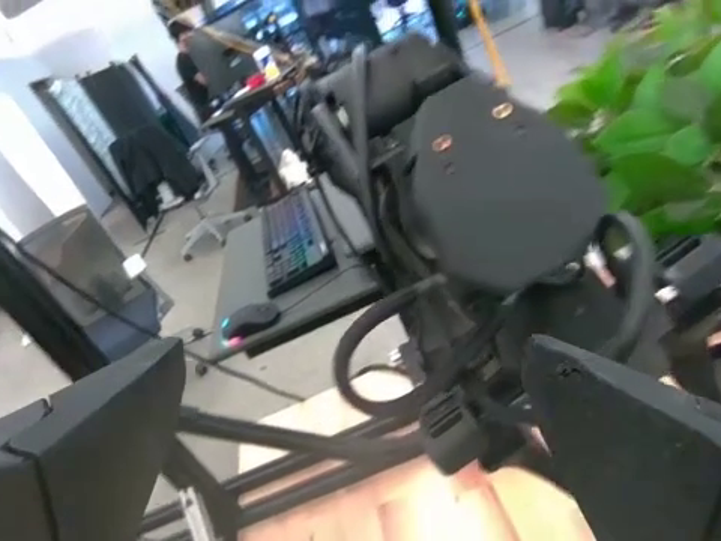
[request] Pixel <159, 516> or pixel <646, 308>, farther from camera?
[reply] pixel <159, 516>
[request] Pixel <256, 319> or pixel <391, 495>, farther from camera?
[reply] pixel <256, 319>
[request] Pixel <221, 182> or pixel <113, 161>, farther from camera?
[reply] pixel <221, 182>
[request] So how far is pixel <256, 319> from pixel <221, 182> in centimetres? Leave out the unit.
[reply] 343.9
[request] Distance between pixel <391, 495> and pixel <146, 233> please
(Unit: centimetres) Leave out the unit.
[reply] 374.4
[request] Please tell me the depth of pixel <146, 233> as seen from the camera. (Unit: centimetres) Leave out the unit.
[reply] 383.4
